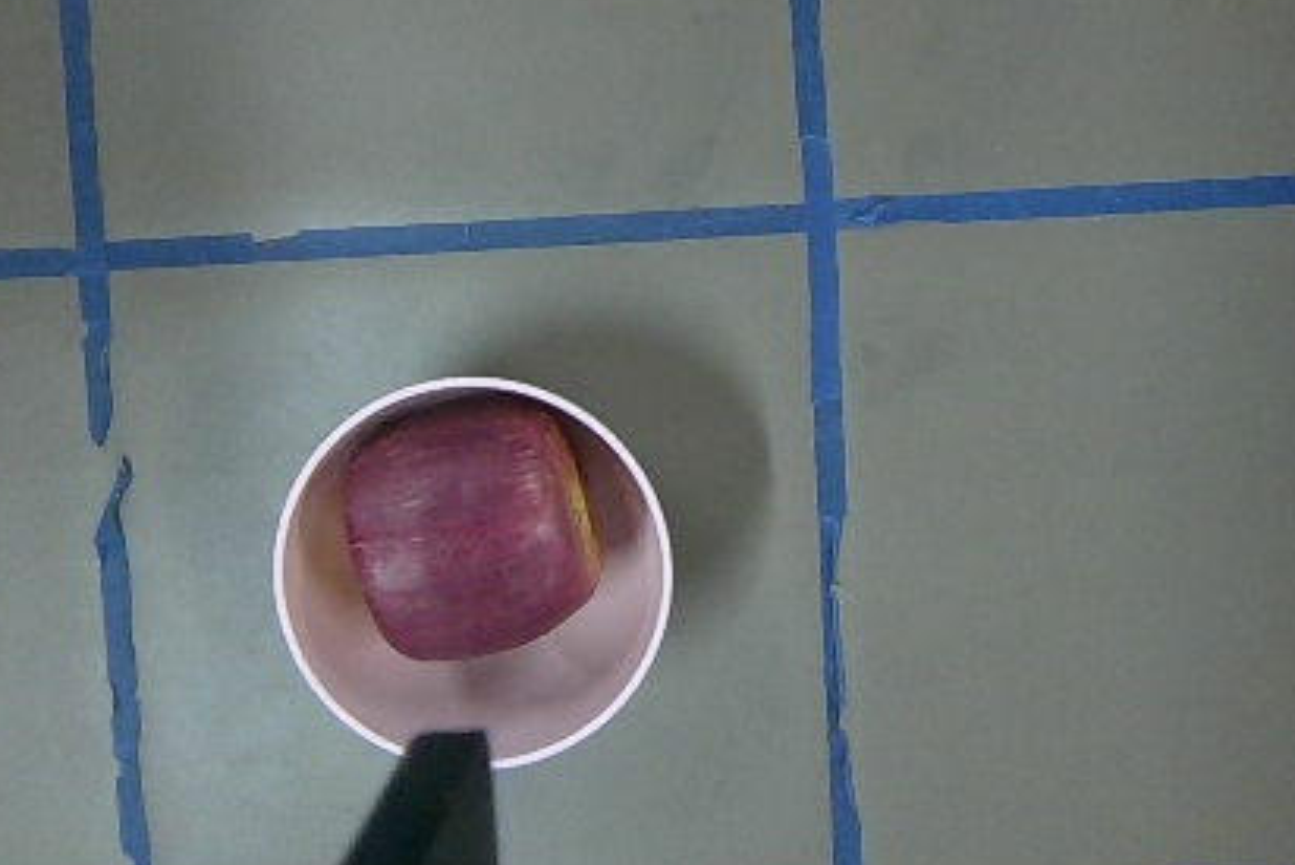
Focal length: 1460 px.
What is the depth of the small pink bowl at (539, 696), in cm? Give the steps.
Physical size ≈ 12.1 cm
Opposite edges: (275, 572), (671, 572)
Size in pixels = 671 - 275 = 396 px
Depth = focal length × physical size / size in pixels = 1460 × 12.1 / 396 = 44.6 cm
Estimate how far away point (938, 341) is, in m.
0.488
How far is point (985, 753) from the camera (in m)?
0.496
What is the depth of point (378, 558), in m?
0.444
